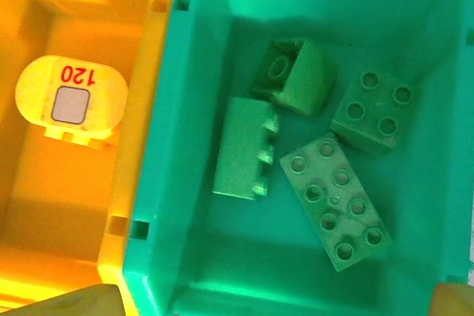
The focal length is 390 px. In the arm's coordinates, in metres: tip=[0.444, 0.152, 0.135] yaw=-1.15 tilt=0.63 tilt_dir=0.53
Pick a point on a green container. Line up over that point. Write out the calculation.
Green container: pixel (150, 216)
Going straight down, the gripper lands at: (291, 259)
Offset right in the image ~ -0.048 m
Offset up in the image ~ 0.022 m
Image right, in the arm's axes = (cos(yaw), sin(yaw)) = (cos(-1.15), sin(-1.15)) = (0.408, -0.913)
Image up, in the arm's axes = (-sin(yaw), cos(yaw)) = (0.913, 0.408)
Move = offset right * image right + offset up * image up = -0.048 * (0.408, -0.913) + 0.022 * (0.913, 0.408) = (0.001, 0.053) m
New position = tip + move = (0.444, 0.152) + (0.001, 0.053) = (0.445, 0.205) m
Length of the move = sqrt(0.001**2 + 0.053**2) = 0.053 m
Already lined up (within 0.02 m)? 0.053 >= 0.02, so no
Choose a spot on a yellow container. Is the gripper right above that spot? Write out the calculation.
Yellow container: pixel (43, 265)
Going straight down, the gripper lands at: (291, 259)
Offset right in the image ~ -0.124 m
Offset up in the image ~ -0.001 m
Image right, in the arm's axes = (cos(yaw), sin(yaw)) = (cos(-1.15), sin(-1.15)) = (0.408, -0.913)
Image up, in the arm's axes = (-sin(yaw), cos(yaw)) = (0.913, 0.408)
Move = offset right * image right + offset up * image up = -0.124 * (0.408, -0.913) + (-0.001) * (0.913, 0.408) = (-0.052, 0.113) m
New position = tip + move = (0.444, 0.152) + (-0.052, 0.113) = (0.392, 0.265) m
Length of the move = sqrt((-0.052)**2 + 0.113**2) = 0.124 m
Lined up (within 0.02 m)? 0.124 >= 0.02, so no
